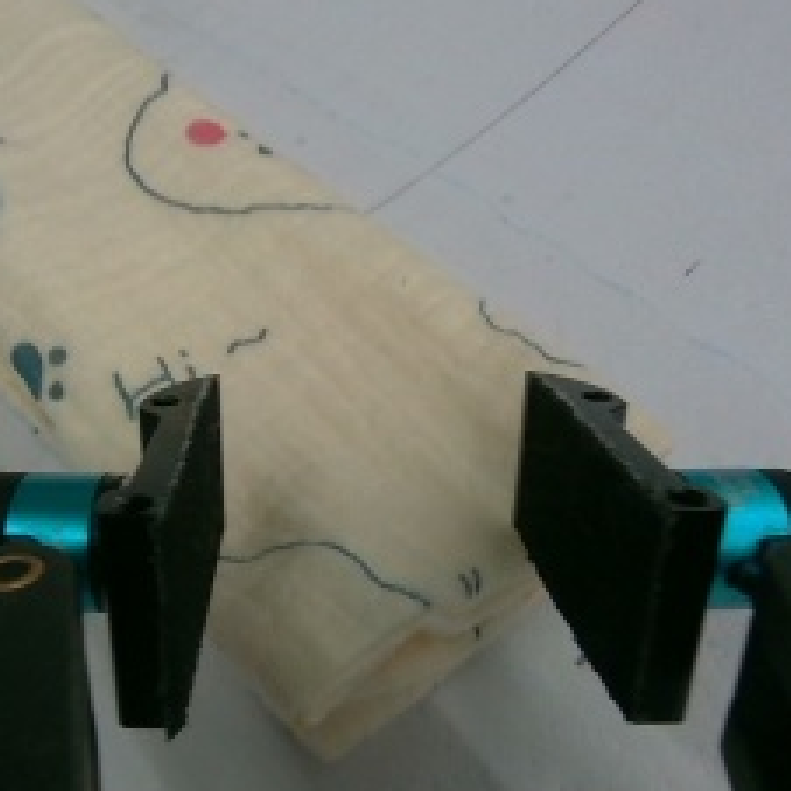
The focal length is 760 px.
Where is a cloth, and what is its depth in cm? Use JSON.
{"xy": [127, 257], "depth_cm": 13.3}
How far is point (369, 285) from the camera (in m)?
0.127
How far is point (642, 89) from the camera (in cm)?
16.7
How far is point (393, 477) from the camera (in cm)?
10.8
